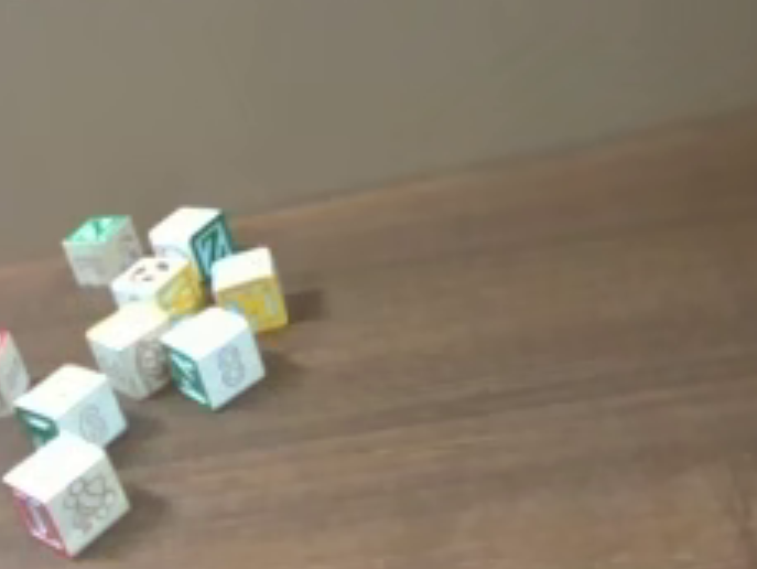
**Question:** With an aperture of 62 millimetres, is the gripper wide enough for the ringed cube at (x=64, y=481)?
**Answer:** yes

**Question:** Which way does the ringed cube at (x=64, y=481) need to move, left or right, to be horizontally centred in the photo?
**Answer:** right

